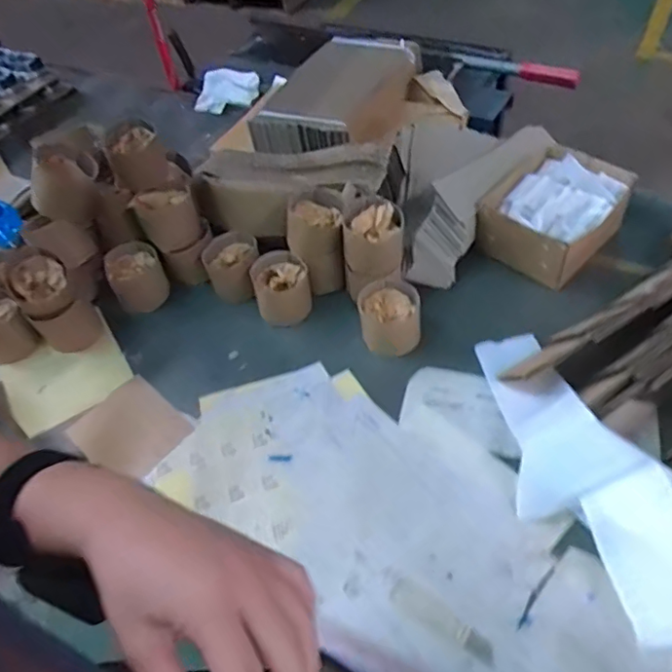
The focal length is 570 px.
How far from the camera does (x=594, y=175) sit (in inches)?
33.20

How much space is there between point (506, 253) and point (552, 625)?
0.488 meters

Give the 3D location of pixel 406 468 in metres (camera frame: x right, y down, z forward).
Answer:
(0.082, 0.154, 0.659)

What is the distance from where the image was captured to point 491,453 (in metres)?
0.662

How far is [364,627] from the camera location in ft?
1.833

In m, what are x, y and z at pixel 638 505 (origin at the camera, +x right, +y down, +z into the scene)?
(0.300, 0.169, 0.564)

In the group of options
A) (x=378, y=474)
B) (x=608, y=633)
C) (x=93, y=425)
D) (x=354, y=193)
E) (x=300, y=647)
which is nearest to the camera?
(x=300, y=647)

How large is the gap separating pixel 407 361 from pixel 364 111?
506 mm

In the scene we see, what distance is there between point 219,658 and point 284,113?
91.6 centimetres

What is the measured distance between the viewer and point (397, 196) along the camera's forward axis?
2.997 feet

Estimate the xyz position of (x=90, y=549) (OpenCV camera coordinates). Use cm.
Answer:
(-13.3, 11.5, 30.7)

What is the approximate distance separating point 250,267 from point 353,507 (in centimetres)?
36.7

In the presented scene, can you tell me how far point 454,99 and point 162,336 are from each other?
691mm

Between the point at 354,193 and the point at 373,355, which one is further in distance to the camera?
the point at 354,193

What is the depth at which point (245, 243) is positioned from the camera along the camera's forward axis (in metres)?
0.865

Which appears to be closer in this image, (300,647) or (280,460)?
(300,647)

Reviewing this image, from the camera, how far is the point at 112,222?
861mm

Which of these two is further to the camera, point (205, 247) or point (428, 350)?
point (205, 247)

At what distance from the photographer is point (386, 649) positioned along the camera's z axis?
0.543 m

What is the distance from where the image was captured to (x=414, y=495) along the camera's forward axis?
0.640m

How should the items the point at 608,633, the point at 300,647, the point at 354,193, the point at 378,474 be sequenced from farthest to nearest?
the point at 354,193, the point at 378,474, the point at 608,633, the point at 300,647

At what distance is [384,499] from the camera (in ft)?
2.108

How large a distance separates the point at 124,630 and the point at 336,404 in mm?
460
